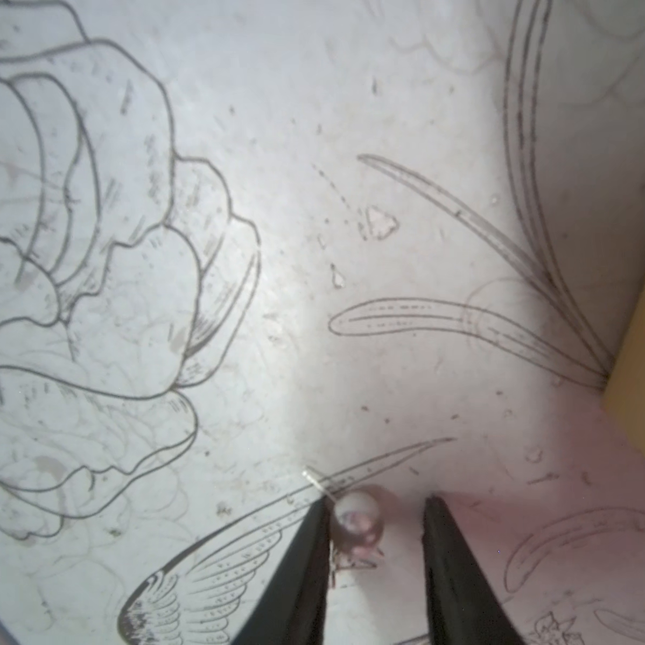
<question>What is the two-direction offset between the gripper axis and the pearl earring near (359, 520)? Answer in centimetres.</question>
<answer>Left by 0.5 centimeters / up by 0.1 centimeters.</answer>
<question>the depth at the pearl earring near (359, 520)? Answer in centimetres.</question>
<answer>Roughly 9.5 centimeters.</answer>
